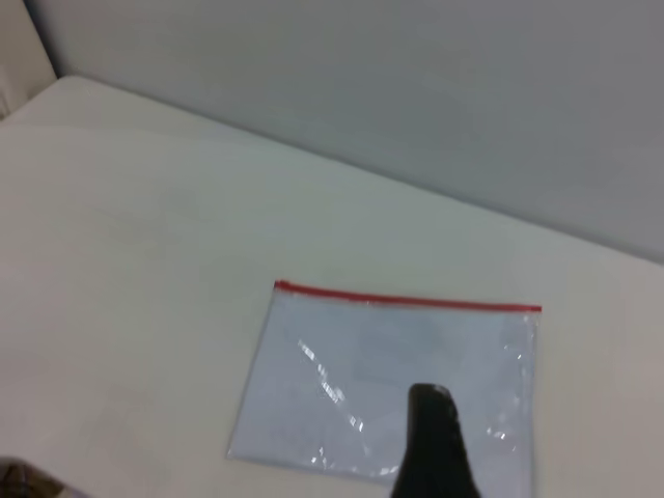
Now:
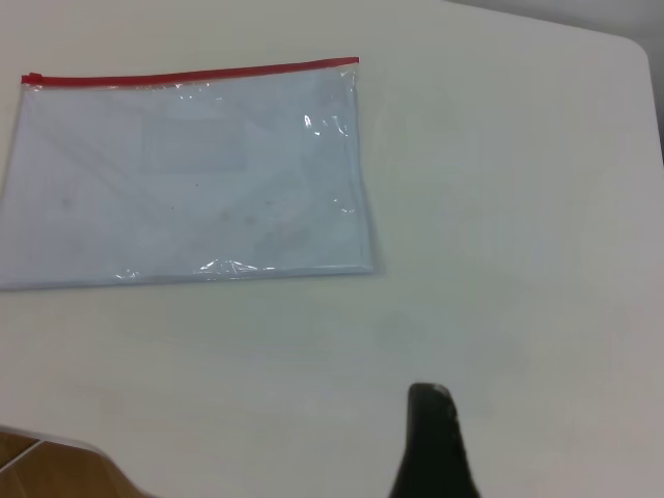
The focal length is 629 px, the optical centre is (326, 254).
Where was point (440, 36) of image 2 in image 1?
[624, 297]
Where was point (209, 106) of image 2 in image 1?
[411, 329]
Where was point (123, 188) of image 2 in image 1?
[336, 390]
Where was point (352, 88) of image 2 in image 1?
[535, 334]
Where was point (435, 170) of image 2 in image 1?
[601, 428]
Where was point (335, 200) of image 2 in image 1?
[506, 438]
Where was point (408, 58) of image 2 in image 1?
[590, 313]
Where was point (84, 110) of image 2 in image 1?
[317, 316]
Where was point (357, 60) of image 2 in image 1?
[540, 309]
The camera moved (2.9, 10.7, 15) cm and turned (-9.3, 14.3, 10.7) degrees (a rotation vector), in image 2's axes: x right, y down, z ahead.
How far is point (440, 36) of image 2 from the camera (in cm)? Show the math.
In image 1: (624, 297)
Lens distortion: small
With the camera's turn undone = (624, 297) rotated by (9.3, -14.3, -10.7) degrees = (444, 157)
Shift in y = 157 − 36 = 121 px
Pixels from centre = 157 − 254 = -97 px
Depth = (focal length × move down − pixels from centre × move ahead) / shift = (629 × 10.7 − (-97) × 15) / 121 = (6730.3 − (-1455)) / 121 = 8185.3 / 121 = 67.6 cm
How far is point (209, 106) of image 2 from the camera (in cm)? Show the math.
In image 1: (411, 329)
Lens distortion: small
With the camera's turn undone = (411, 329) rotated by (9.3, -14.3, -10.7) degrees = (257, 224)
Shift in y = 224 − 106 = 118 px
Pixels from centre = 224 − 254 = -30 px
Depth = (focal length × move down − pixels from centre × move ahead) / shift = (629 × 10.7 − (-30) × 15) / 118 = (6730.3 − (-450)) / 118 = 7180.3 / 118 = 60.9 cm
